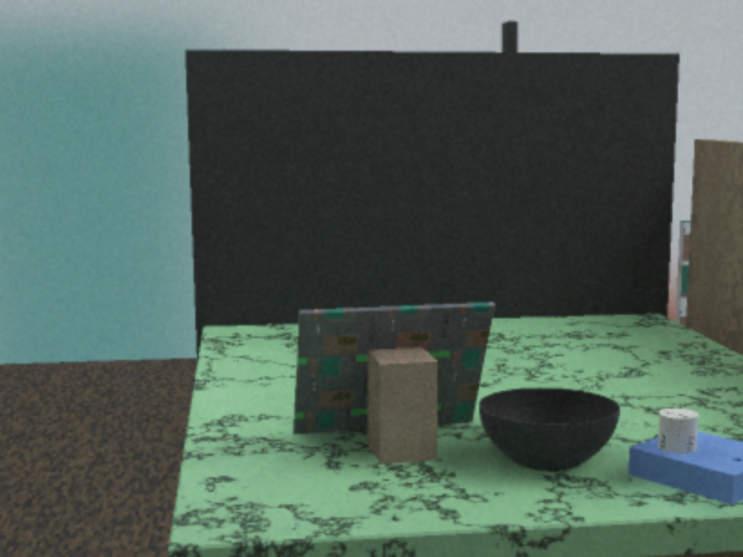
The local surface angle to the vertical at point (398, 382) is 0°.
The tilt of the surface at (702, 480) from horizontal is 90°.
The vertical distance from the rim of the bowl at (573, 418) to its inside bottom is 4.1 centimeters.
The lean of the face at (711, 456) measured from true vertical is 90°.
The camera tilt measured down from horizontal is 9°.
